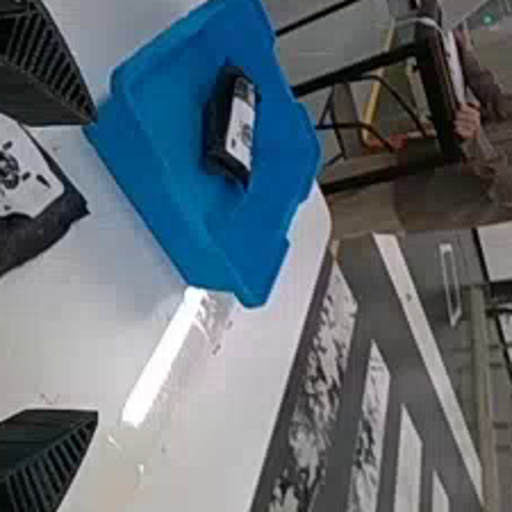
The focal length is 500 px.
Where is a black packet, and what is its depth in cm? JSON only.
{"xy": [235, 98], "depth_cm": 55.8}
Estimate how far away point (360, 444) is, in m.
2.84
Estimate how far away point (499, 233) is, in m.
8.47
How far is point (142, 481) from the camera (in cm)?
39.3
